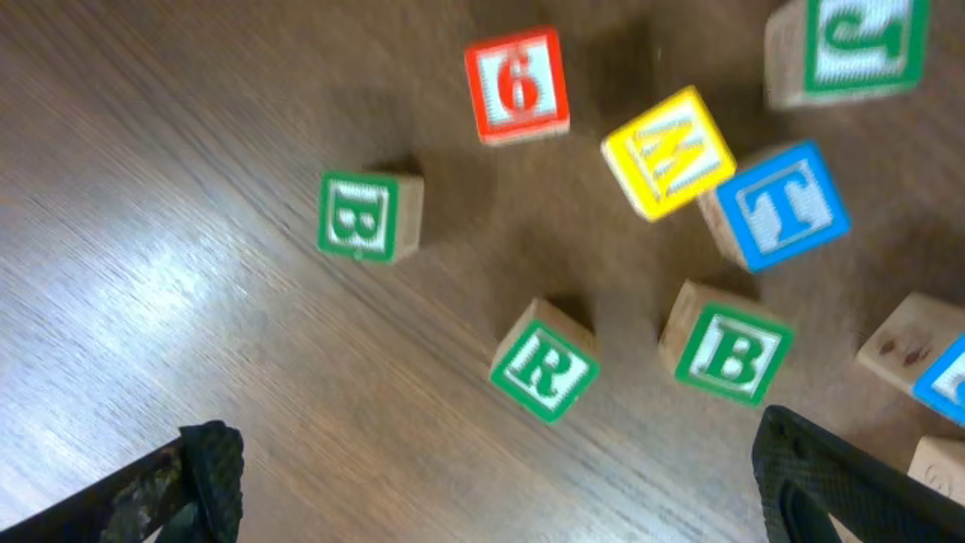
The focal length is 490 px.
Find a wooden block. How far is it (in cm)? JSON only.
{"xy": [370, 202], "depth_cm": 17.4}
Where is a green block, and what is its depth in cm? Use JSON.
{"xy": [866, 32], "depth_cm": 13.7}
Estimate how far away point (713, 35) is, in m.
0.17
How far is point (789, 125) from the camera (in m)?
0.17
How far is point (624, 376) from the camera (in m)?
0.20
